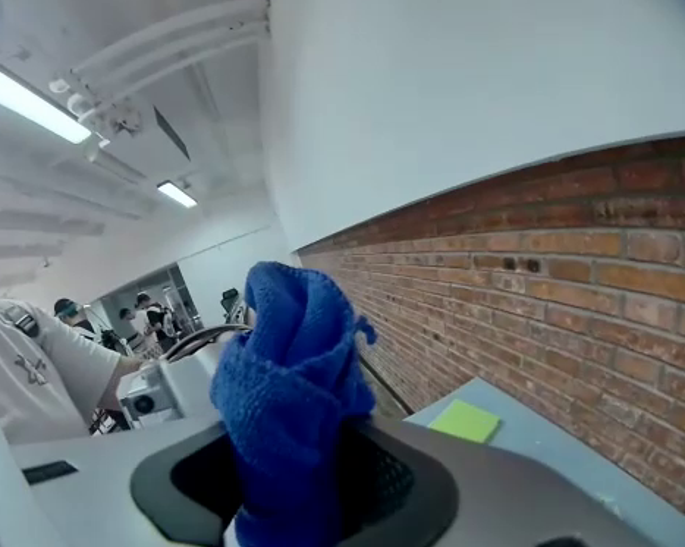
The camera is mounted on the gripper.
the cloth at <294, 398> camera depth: 69 mm
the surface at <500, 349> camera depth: 631 mm
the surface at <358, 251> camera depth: 1500 mm
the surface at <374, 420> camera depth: 82 mm
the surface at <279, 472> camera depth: 62 mm
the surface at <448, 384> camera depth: 956 mm
